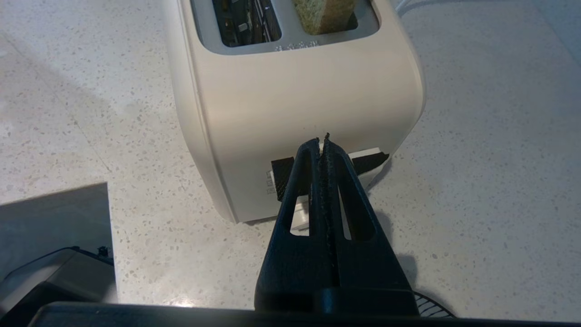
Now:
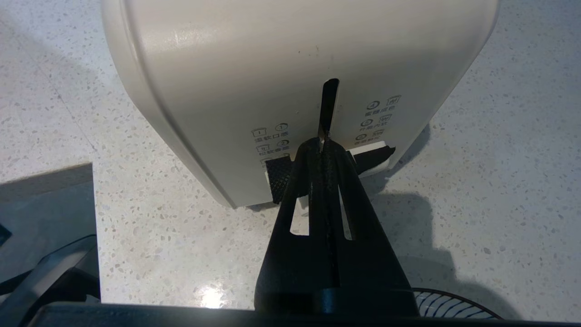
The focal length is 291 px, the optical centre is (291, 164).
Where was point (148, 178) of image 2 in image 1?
[158, 196]
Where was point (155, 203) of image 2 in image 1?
[165, 218]
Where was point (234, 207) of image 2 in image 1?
[237, 222]
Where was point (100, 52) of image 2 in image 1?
[113, 84]
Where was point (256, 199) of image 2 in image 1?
[255, 215]
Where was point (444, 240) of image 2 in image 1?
[402, 248]
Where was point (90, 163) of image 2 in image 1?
[105, 183]
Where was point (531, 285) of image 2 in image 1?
[466, 282]
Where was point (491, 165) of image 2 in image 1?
[439, 187]
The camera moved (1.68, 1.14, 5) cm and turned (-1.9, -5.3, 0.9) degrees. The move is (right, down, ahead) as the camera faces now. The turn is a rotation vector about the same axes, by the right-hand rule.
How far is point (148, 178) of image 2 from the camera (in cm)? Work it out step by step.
In image 1: (158, 196)
Lens distortion: small
With the camera's turn undone = (158, 196) rotated by (1.9, 5.3, -0.9) degrees = (190, 187)
Disparity in x = 190 - 148 = 42 px
Pixels from centre = 190 - 291 = -101 px
Depth = (focal length * move right - pixels from centre * move ahead) / disparity = (291 * 1.68 - (-101) * 5) / 42 = (488.88 - (-505)) / 42 = 993.88 / 42 = 23.7 cm
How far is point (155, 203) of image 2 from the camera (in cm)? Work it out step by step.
In image 1: (165, 218)
Lens distortion: small
With the camera's turn undone = (165, 218) rotated by (1.9, 5.3, -0.9) degrees = (197, 208)
Disparity in x = 197 - 155 = 42 px
Pixels from centre = 197 - 291 = -94 px
Depth = (focal length * move right - pixels from centre * move ahead) / disparity = (291 * 1.68 - (-94) * 5) / 42 = (488.88 - (-470)) / 42 = 958.88 / 42 = 22.8 cm
